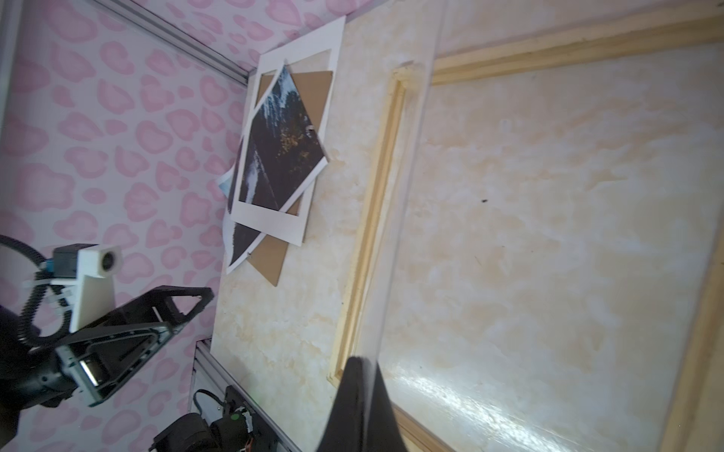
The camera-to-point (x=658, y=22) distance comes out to 202 millimetres.
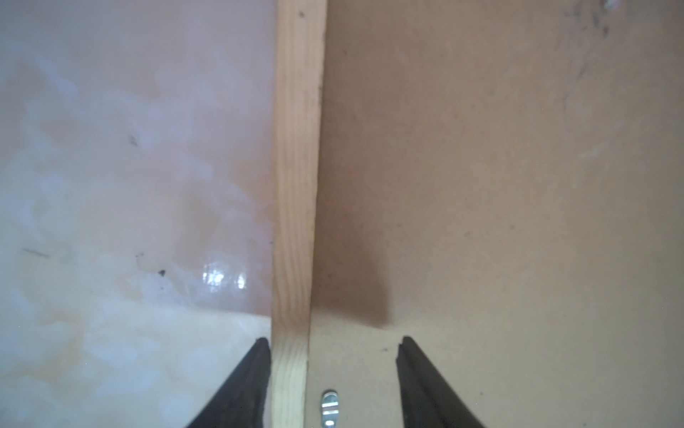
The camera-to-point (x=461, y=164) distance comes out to 104 millimetres.
